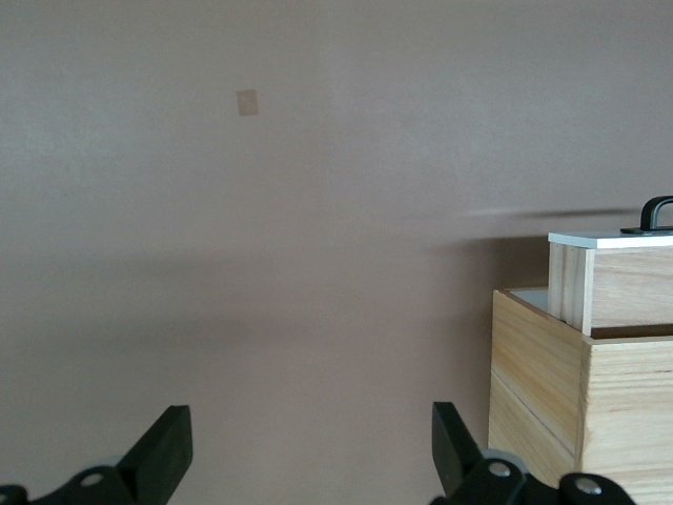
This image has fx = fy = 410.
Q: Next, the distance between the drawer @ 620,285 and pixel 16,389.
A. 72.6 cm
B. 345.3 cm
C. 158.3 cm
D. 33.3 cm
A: A
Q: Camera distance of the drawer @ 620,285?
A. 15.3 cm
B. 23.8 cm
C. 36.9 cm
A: C
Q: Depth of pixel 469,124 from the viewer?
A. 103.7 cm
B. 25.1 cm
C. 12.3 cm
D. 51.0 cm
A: D
